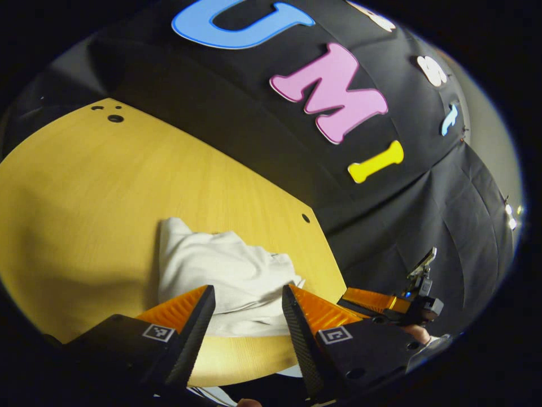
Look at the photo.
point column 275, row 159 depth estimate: 656 mm
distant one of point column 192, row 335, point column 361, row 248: Point column 361, row 248
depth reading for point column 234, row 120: 511 mm
